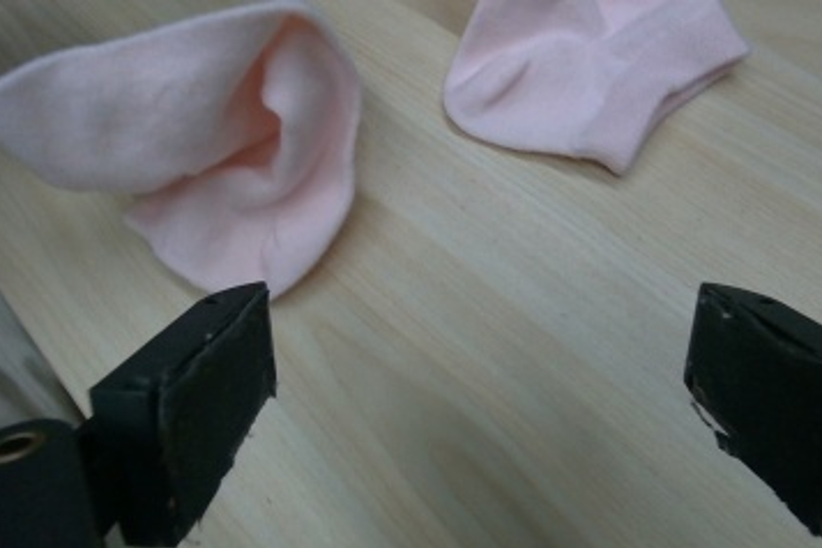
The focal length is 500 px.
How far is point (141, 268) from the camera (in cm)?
16.2
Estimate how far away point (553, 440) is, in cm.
12.9
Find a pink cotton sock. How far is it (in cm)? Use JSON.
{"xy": [574, 70], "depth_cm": 16.8}
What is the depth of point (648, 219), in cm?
15.1
